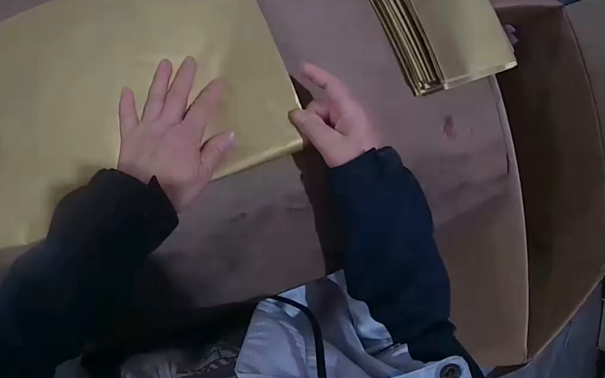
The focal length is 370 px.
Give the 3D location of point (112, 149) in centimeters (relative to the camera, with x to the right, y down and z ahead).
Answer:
(-18.0, -3.9, 31.5)

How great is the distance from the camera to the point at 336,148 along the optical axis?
0.327 metres

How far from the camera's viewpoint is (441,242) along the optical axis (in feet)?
1.924

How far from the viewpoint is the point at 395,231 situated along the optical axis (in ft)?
1.056

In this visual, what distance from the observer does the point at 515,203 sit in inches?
19.93

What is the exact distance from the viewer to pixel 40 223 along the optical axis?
0.291 m

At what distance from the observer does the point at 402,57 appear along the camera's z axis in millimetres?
415

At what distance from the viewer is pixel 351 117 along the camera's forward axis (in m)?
0.319

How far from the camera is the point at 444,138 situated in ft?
1.474

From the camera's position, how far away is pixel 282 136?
1.181 feet
